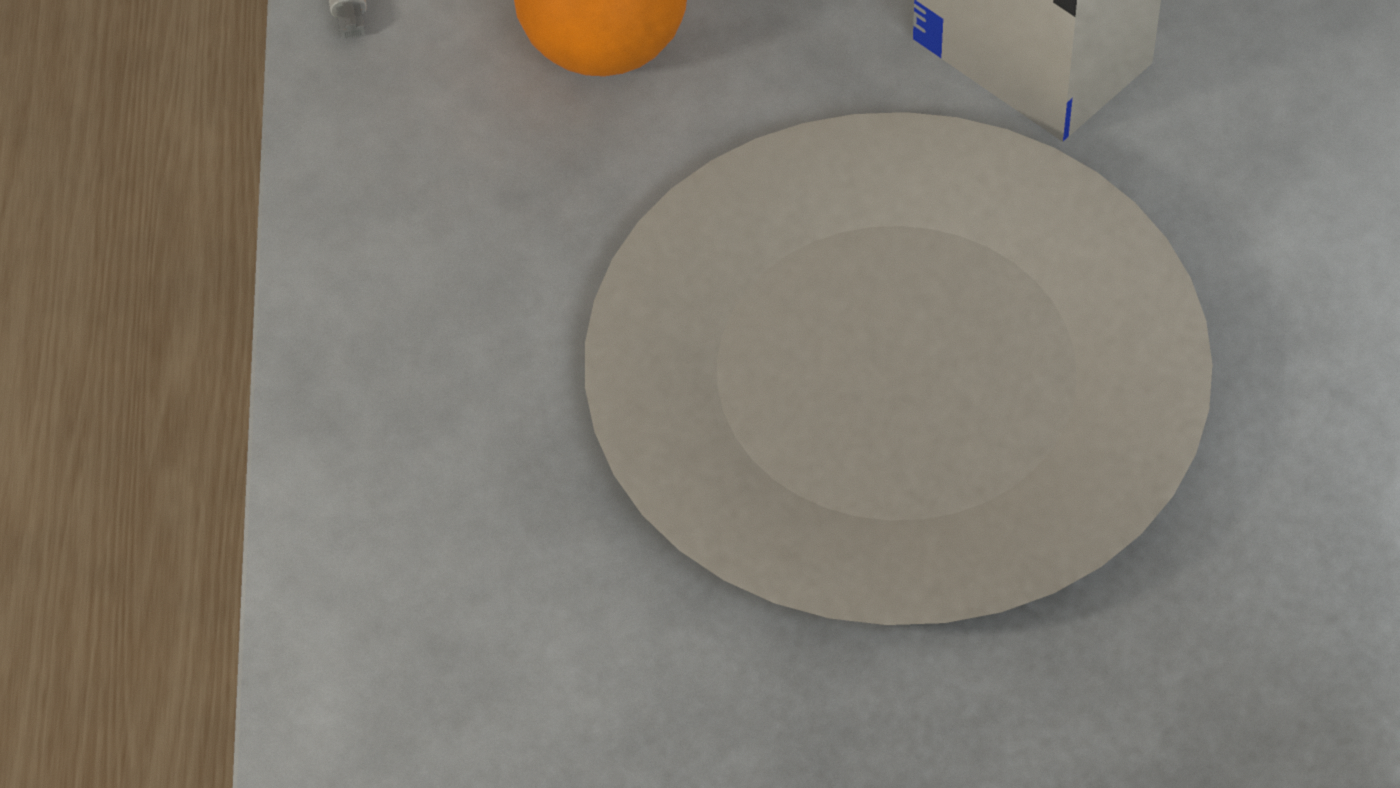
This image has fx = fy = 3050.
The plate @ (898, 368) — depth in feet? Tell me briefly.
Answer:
From the lens, the plate @ (898, 368) is about 4.3 ft away.
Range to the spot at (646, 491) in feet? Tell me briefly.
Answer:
The z-distance from the camera to the spot at (646, 491) is 4.2 ft.
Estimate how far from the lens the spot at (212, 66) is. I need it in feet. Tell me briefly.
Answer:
Relative to the camera, the spot at (212, 66) sits at a depth of 7.5 ft.
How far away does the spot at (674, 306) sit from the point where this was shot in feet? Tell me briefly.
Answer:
The estimated depth of the spot at (674, 306) from the camera is 4.4 ft.
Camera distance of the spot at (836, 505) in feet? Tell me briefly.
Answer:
Relative to the camera, the spot at (836, 505) sits at a depth of 4.2 ft.
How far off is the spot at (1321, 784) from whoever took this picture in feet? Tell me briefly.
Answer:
Measured from the camera, the spot at (1321, 784) is 4.0 ft away.
